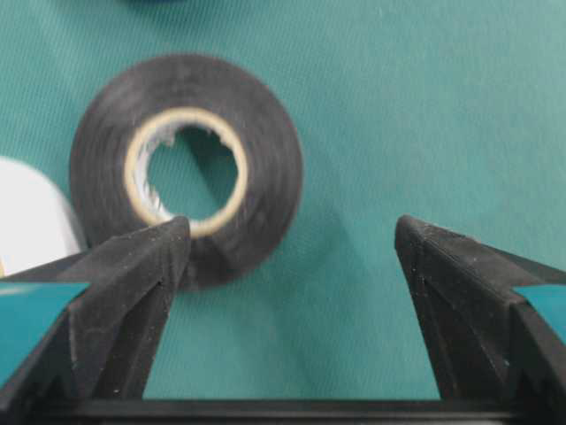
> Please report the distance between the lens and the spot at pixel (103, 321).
approx. 10.5 centimeters
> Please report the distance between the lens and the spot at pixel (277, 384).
approx. 18.9 centimeters
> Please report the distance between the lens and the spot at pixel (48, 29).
approx. 18.8 centimeters
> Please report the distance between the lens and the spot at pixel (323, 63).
approx. 18.7 centimeters
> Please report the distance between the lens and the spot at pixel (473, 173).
approx. 18.7 centimeters
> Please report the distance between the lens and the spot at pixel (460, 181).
approx. 18.7 centimeters
